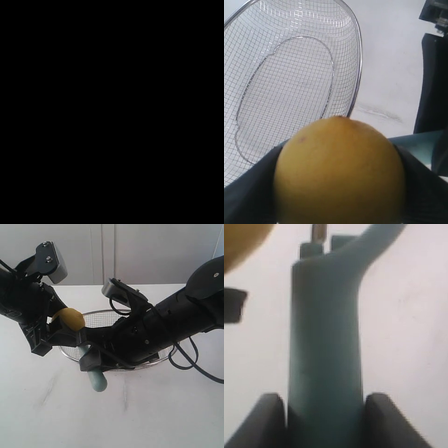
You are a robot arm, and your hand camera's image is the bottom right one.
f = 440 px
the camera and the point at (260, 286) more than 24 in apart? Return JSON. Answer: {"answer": false}
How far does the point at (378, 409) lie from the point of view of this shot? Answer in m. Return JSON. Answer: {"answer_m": 0.107}
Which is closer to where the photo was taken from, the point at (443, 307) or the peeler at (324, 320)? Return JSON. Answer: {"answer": "peeler at (324, 320)"}
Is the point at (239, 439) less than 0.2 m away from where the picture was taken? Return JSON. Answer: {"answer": true}
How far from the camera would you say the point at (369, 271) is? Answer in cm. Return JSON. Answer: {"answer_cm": 30.7}
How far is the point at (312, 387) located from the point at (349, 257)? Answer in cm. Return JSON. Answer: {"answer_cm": 3.7}
